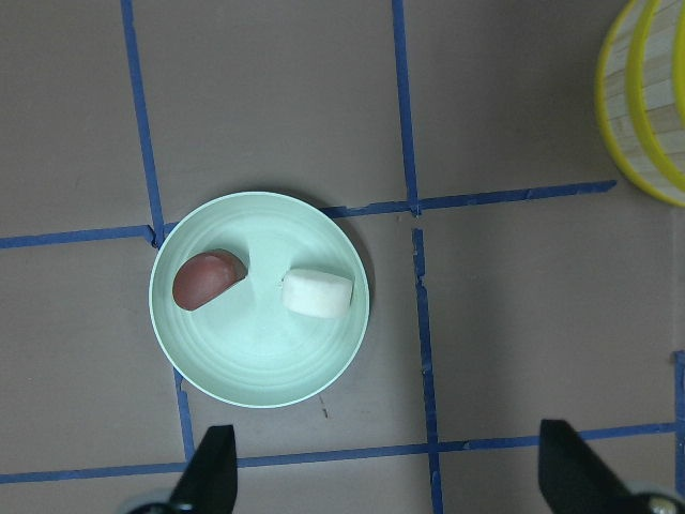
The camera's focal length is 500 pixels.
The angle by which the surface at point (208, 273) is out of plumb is 79°.
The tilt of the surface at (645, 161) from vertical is 6°.
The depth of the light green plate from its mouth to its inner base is 0.023 meters.
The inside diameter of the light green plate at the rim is 0.191 meters.
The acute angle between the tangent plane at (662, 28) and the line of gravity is 4°.
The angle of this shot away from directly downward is 7°.
